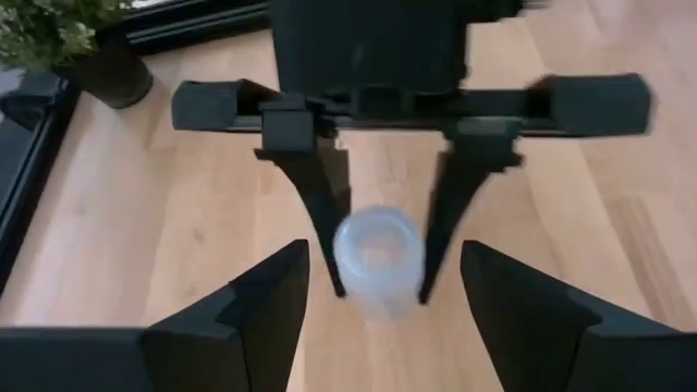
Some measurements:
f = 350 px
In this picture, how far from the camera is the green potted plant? About 29 cm
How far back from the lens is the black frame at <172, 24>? About 45 cm
